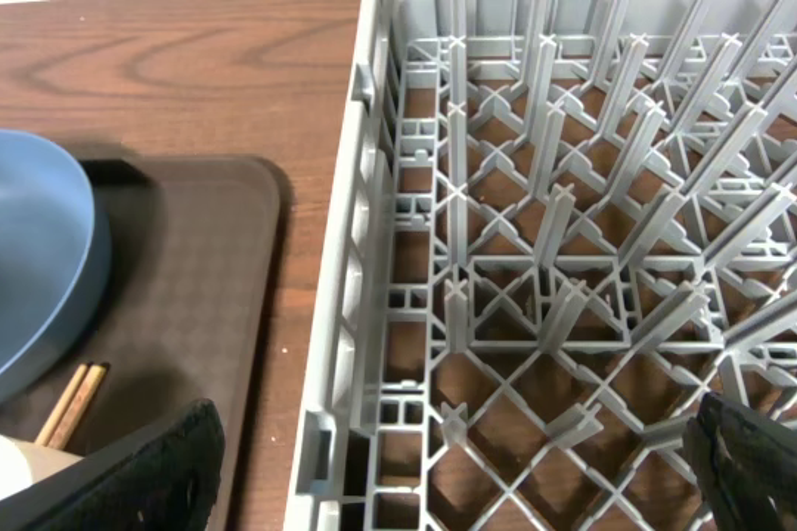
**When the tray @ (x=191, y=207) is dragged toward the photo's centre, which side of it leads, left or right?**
right

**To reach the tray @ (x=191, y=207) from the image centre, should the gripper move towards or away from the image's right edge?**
away from

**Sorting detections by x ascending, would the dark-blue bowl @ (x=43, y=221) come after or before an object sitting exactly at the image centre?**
before

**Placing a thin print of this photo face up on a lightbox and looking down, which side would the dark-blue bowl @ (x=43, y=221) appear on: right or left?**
left

